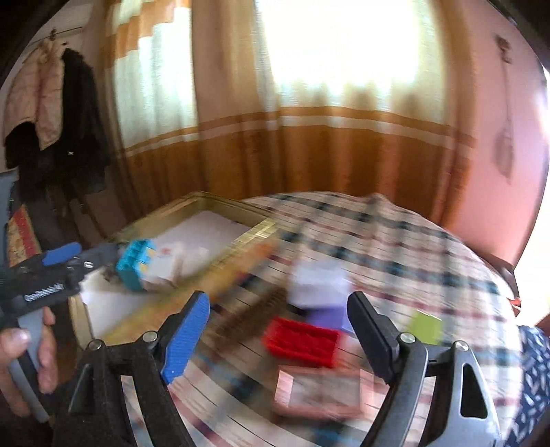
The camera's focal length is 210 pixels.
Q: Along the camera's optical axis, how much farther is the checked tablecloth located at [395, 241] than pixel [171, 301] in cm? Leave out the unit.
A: 11.4
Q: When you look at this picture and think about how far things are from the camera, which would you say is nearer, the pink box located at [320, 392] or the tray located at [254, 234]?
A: pink box
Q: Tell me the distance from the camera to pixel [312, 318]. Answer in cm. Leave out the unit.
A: 18.1
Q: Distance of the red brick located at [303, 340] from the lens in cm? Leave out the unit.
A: 16.2
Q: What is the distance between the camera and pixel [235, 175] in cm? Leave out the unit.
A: 77.5
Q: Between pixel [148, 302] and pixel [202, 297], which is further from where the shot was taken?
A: pixel [148, 302]
